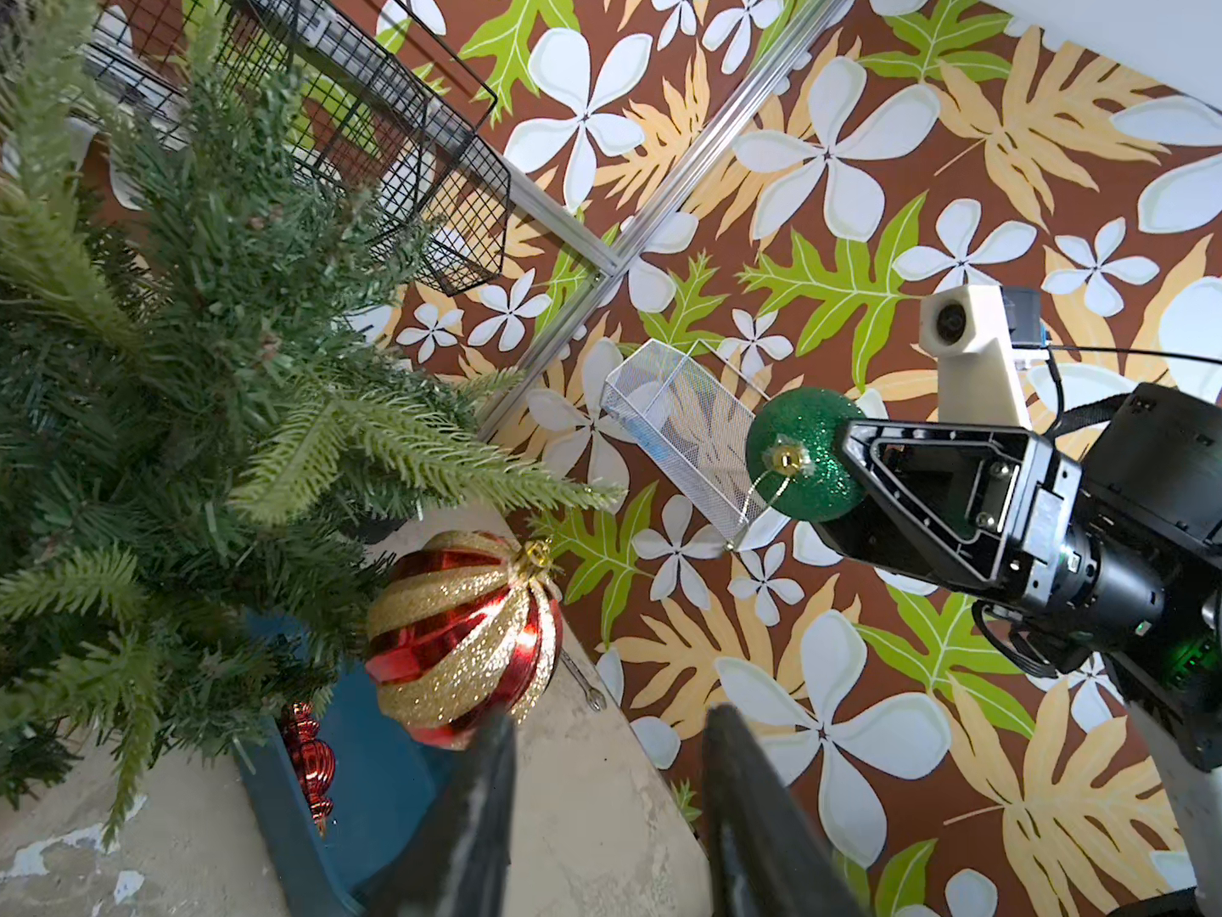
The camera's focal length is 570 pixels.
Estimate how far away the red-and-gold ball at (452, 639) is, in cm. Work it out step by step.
Real size ~ 7.0 cm
Edges: (368, 636), (558, 644)
Size in pixels = sqrt((558 - 368)**2 + (644 - 636)**2) = 190 px
Depth = focal length * real size / size in pixels = 570 * 7.0 / 190 = 21.0 cm
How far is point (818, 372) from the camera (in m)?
0.762
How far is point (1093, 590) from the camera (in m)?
0.261
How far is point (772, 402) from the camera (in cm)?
25.7
